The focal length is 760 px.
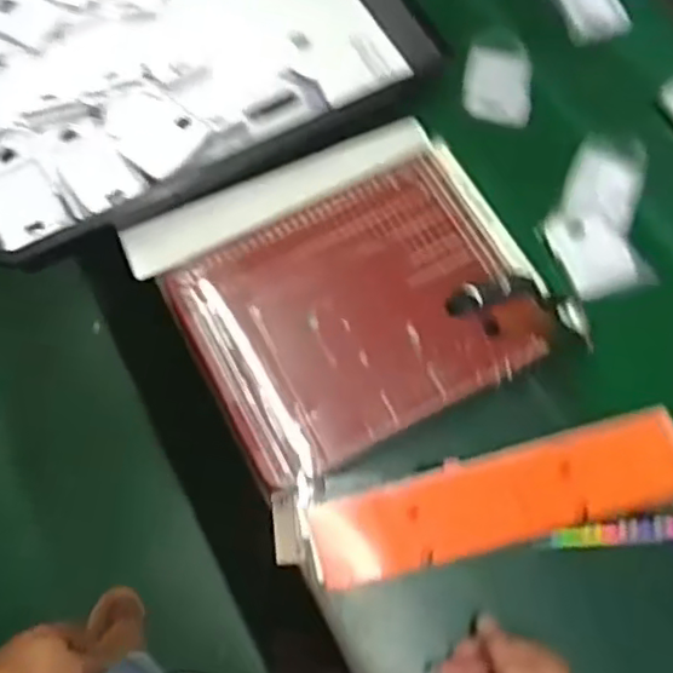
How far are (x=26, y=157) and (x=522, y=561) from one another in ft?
2.185

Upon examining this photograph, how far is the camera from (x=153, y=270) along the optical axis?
2.717ft

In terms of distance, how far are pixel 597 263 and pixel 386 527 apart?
37.1 centimetres

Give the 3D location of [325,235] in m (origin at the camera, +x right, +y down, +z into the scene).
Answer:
(-0.015, -0.109, 0.800)

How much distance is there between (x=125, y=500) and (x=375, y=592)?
34.69 inches

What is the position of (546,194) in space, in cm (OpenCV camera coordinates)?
(23.8, -16.7, 90.6)

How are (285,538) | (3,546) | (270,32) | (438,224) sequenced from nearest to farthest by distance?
(285,538) < (438,224) < (270,32) < (3,546)

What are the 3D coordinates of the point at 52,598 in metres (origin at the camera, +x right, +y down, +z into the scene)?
(-0.542, 0.495, 1.419)

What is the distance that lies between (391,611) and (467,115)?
57.4 cm

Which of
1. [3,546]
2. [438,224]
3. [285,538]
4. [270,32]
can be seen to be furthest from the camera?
[3,546]

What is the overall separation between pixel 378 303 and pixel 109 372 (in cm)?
92.4

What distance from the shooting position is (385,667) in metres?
0.730

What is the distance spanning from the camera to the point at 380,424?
75.6cm

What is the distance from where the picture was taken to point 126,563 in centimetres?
146.9

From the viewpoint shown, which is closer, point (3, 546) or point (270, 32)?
point (270, 32)

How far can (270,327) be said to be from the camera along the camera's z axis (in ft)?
2.521

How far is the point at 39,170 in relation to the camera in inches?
30.69

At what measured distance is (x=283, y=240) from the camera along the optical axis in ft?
2.594

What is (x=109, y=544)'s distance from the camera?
4.823 feet

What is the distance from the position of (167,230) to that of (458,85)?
395 mm

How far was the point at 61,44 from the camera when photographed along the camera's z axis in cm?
82.5

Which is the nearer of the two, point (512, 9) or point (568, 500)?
point (568, 500)

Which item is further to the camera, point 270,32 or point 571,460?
point 270,32
